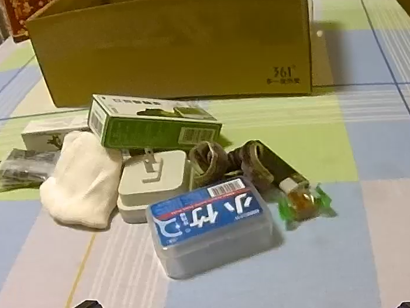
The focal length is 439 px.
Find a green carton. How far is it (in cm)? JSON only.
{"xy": [157, 127], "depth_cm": 37.6}
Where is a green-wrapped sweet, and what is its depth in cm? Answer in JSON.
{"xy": [302, 205], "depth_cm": 33.7}
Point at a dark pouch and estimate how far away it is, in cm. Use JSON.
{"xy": [239, 158], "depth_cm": 35.3}
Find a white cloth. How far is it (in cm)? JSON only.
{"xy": [80, 184], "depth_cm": 36.4}
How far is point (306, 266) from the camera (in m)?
0.308
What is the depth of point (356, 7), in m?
0.694
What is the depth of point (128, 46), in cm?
46.4
